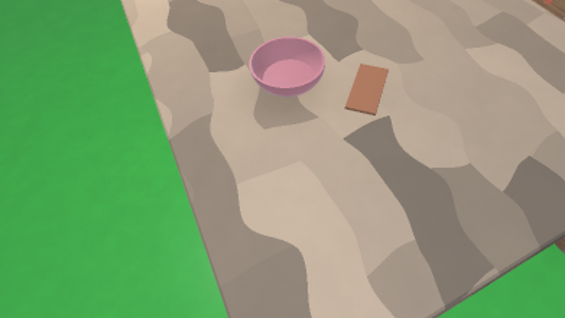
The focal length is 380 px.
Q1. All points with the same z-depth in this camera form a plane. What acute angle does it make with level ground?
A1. 34°

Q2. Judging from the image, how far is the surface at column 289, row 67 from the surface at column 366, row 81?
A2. 3 inches

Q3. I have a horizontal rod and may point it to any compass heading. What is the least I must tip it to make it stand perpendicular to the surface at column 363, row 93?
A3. 90°

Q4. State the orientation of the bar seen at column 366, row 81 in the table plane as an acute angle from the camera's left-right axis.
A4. 70°

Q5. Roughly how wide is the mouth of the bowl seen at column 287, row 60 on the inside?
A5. 3 inches

